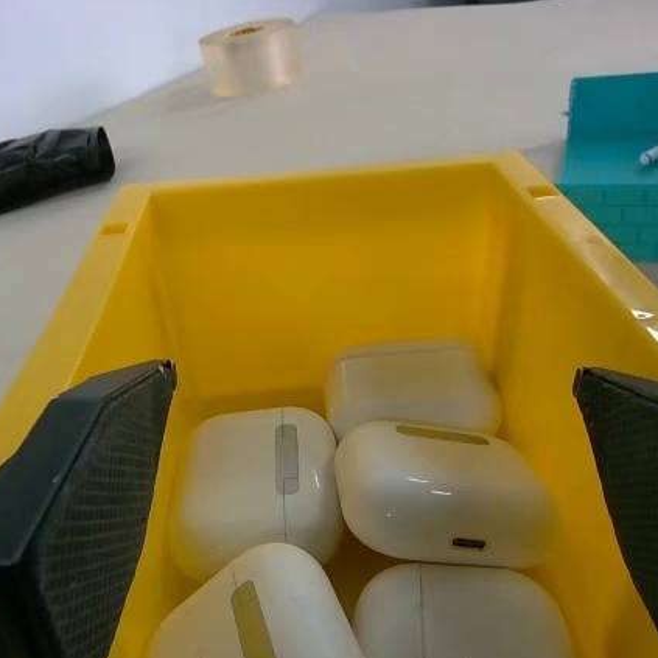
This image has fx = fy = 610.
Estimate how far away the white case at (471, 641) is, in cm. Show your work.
Actual size ≈ 4.7 cm
Opposite edges: (360, 641), (570, 641)
Apparent size = 570 - 360 = 210 px
Distance = focal length × actual size / apparent size = 610 × 4.7 / 210 = 13.7 cm
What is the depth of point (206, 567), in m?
0.160
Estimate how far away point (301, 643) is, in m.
0.126
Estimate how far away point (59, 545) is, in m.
0.061
